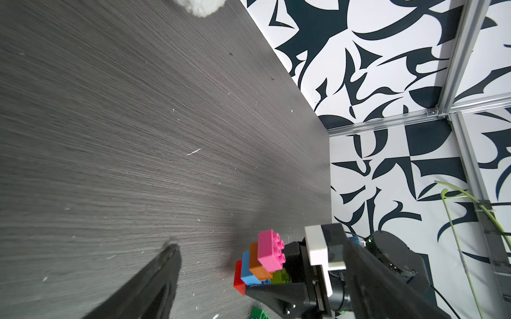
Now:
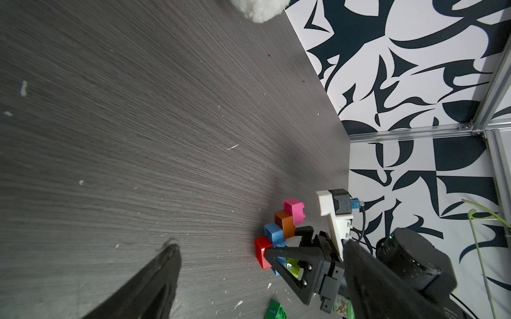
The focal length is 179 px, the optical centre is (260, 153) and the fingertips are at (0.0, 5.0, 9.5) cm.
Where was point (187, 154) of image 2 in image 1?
[136, 164]
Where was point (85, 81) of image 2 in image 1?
out of view
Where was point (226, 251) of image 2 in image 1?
[193, 264]
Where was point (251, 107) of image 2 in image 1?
[214, 108]
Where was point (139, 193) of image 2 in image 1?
[73, 214]
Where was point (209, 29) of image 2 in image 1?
[155, 27]
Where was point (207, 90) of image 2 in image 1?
[157, 93]
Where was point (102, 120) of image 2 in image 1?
[13, 134]
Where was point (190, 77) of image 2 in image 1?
[133, 80]
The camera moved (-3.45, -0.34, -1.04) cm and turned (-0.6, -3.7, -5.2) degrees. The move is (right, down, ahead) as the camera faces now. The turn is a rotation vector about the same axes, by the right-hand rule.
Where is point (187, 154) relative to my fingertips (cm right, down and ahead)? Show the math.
Match in image 1: (136, 164)
Lens distortion: small
Corrected for the turn = (136, 164) rotated by (0.6, 3.7, 5.2) degrees = (152, 151)
Shift in x = 152 - 187 = -35 px
Pixels from centre = 152 - 260 = -108 px
Depth = (focal length × move right - pixels from centre × move ahead) / shift = (179 × (-3.45) - (-108) × (-1.04)) / (-35) = (-617.55 - 112.32) / (-35) = -729.87 / (-35) = 20.9 cm
Right of the camera = (x - centre x) × depth / focal length = (187 - 260) × 20.9 / 179 = -8.5 cm
Down from the camera = (y - centre y) × depth / focal length = (154 - 153) × 20.9 / 179 = 0.1 cm
Offset = (right, down, depth) - fingertips = (-8.5, 0.1, 20.9) - (0.0, 5.0, 9.5) = (-8.5, -4.9, 11.4) cm
Between the fingers? no
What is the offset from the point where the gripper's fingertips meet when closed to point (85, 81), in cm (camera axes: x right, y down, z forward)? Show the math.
Match in image 1: out of view, so can't triangulate
Estimated depth ≈ 14.2 cm
Right of the camera ≈ -14.0 cm
Down from the camera ≈ -5.4 cm
Offset = (right, down, depth) - fingertips = (-14.0, -5.4, 14.2) - (0.0, 5.0, 9.5) = (-14.0, -10.4, 4.7) cm
Between the fingers? no
